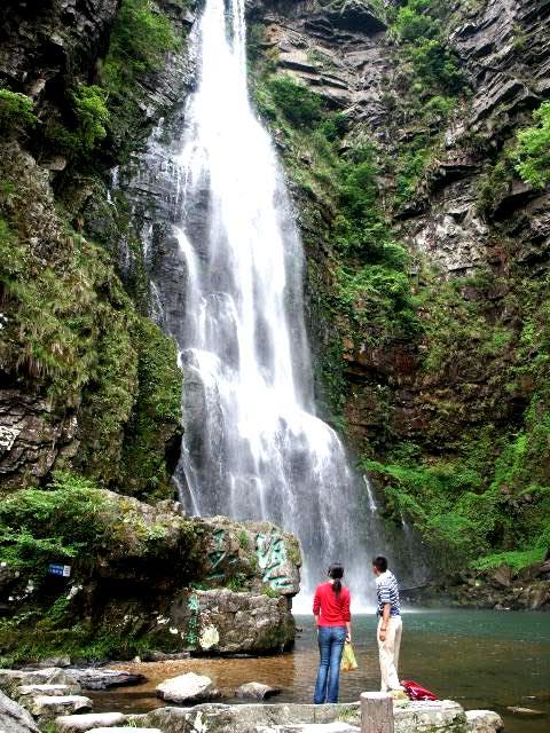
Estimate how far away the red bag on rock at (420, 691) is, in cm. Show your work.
Opposite edges: (403, 680), (435, 700)
Physical size ≈ 31.6 cm
Size in the image = √((435 − 403)² + (700 − 680)²) = 38 px
Focal length ≈ 650 px
Distance from the camera = focal length × physical size / size in the image = 650 × 31.6 / 38 = 540.5 cm
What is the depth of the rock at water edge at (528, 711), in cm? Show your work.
Opposite edges: (506, 709), (545, 713)
Physical size ≈ 33.8 cm
Size in the image = √((545 − 506)² + (713 − 709)²) = 39 px
Distance from the camera = focal length × physical size / size in the image = 650 × 33.8 / 39 = 563.3 cm
